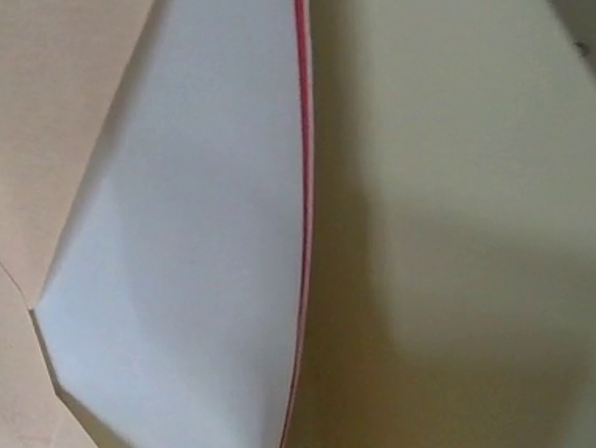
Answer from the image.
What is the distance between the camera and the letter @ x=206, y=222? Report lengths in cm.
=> Roughly 8.0 centimetres.
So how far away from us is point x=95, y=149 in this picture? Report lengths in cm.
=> Roughly 8.3 centimetres.
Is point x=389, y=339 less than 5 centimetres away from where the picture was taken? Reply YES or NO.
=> NO.
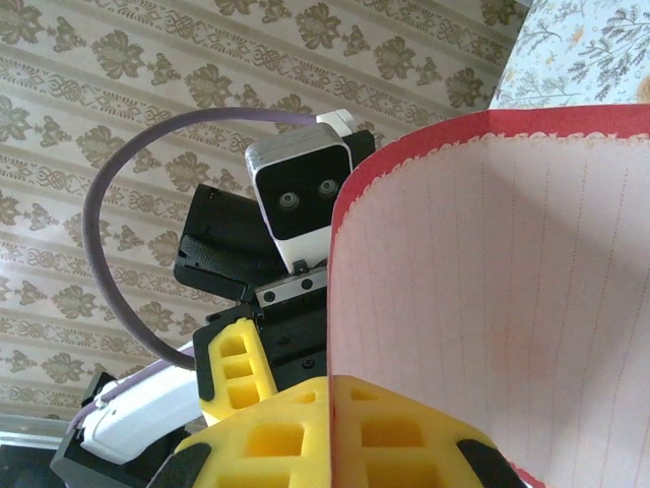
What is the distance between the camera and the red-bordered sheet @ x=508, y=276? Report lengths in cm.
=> Roughly 16.7 centimetres.
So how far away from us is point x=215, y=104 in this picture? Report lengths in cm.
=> Roughly 63.3 centimetres.
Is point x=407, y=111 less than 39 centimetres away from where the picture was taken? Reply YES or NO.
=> NO.
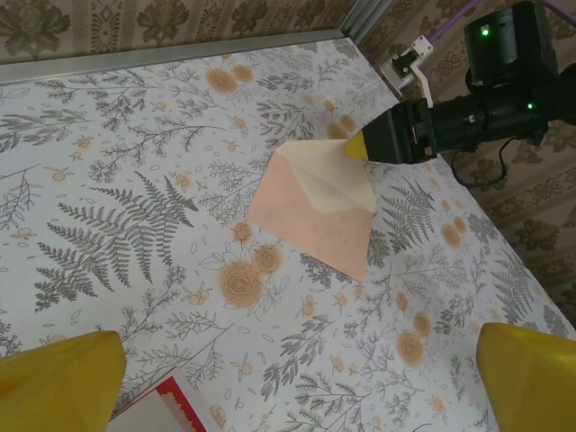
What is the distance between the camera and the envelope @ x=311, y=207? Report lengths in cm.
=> Roughly 43.3 centimetres.
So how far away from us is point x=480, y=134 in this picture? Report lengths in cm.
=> Roughly 36.8 centimetres.
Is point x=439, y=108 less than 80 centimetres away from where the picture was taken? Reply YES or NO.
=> YES.
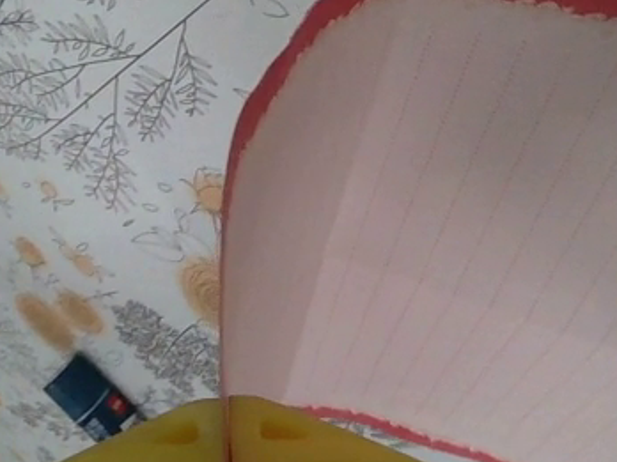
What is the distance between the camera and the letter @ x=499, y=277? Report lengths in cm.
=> Roughly 18.7 centimetres.
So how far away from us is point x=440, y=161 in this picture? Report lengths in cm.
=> Roughly 17.0 centimetres.
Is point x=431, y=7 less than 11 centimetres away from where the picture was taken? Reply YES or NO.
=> NO.
